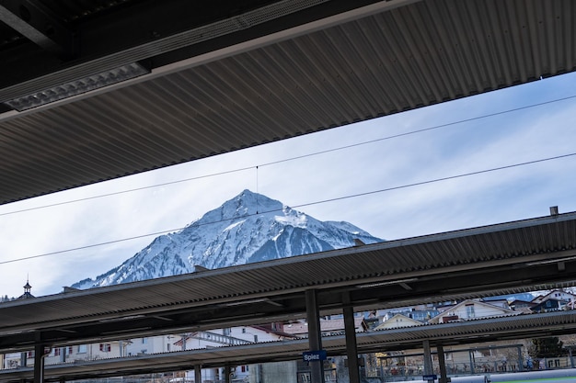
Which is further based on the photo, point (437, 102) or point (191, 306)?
point (191, 306)

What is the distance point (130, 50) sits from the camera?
5.37m

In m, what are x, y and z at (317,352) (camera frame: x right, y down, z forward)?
(0.84, 4.51, 17.98)

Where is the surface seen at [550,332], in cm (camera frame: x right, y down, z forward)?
(1367, 732, 3338)

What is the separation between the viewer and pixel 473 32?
5.72 m

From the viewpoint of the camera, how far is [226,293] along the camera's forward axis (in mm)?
18578

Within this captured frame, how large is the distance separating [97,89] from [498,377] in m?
39.9

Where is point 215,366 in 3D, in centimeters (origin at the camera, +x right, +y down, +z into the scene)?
(-441, 1072, 3912)

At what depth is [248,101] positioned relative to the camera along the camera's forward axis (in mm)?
6789

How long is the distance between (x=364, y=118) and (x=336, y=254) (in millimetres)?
8203

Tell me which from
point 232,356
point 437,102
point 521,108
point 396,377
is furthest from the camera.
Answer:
point 396,377

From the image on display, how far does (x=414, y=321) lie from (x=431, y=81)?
7670cm

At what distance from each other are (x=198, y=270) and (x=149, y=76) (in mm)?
11116

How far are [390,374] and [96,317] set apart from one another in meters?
35.2

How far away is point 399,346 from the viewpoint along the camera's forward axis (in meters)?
36.0

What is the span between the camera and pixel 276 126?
730 cm

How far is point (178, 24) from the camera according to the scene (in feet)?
17.1

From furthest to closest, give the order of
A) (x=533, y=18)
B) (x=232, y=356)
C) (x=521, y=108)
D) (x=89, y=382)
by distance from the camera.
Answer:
1. (x=89, y=382)
2. (x=232, y=356)
3. (x=521, y=108)
4. (x=533, y=18)

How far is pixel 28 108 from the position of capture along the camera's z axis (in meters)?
6.18

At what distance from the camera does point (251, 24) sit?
5.04 meters

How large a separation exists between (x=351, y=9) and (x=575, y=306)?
62.6 meters

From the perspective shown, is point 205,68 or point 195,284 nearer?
point 205,68
